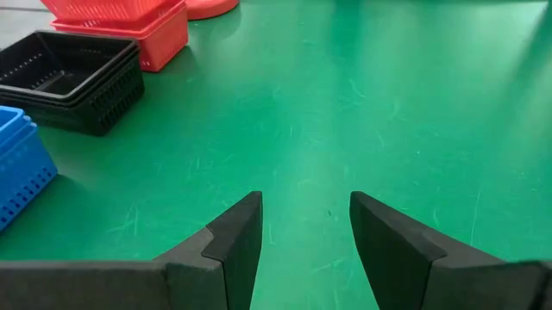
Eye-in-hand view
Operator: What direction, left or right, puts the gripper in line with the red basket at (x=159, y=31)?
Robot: left
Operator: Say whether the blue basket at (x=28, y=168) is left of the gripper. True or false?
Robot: true
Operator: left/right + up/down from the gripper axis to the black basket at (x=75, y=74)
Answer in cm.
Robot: left by 29.1cm; up by 3.4cm
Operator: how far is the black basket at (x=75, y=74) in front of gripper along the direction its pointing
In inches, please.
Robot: 11.8in
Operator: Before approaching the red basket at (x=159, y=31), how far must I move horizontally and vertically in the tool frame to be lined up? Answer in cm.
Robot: left by 16.8cm; up by 8.8cm
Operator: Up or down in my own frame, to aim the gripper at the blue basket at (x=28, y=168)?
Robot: down
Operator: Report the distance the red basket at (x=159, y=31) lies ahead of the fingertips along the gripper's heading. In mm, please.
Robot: 306mm
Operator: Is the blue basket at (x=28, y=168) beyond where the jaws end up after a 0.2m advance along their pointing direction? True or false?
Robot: false
